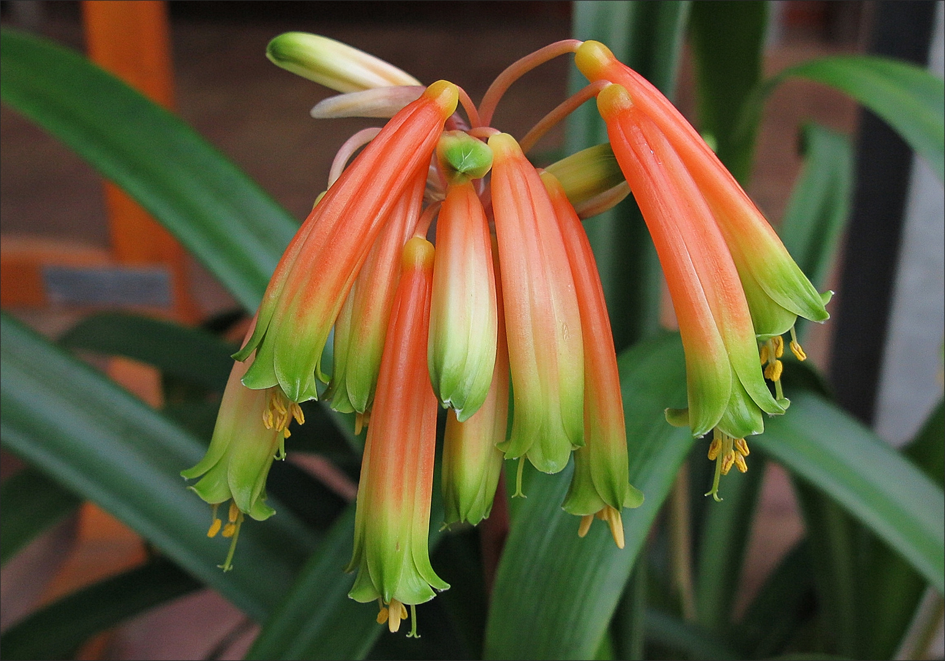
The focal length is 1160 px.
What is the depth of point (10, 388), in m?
0.203
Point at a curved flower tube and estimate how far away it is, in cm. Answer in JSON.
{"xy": [401, 457], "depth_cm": 13.8}
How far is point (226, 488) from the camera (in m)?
0.149
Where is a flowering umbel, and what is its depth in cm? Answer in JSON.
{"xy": [492, 307], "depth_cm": 13.2}
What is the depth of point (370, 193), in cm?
13.6
